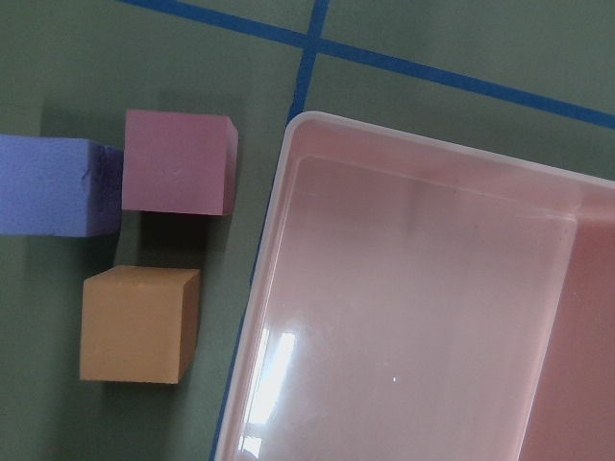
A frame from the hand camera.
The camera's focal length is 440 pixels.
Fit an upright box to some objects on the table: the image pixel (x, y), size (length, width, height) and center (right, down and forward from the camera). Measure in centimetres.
1. orange cube: [139, 324]; [6.4, 6.3, 6.2]; [-10.7, 5.9, 30.1] cm

